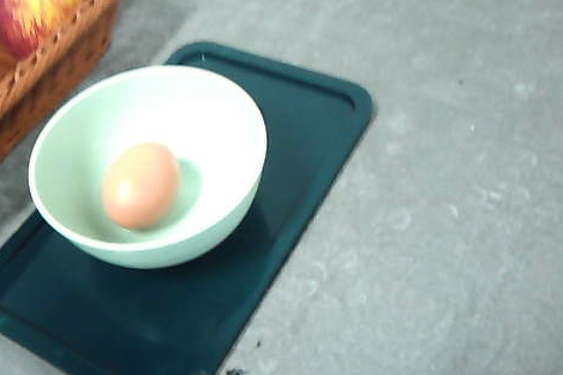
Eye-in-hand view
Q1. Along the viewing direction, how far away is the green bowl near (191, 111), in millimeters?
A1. About 338 millimeters

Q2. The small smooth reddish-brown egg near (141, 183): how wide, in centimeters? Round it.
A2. About 5 centimeters

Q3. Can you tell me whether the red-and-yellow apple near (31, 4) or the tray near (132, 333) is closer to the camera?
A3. The tray

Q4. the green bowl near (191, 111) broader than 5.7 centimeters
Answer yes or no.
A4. Yes

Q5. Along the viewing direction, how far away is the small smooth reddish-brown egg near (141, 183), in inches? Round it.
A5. About 13 inches

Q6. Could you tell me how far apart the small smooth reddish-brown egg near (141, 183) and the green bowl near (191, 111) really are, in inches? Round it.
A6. About 2 inches

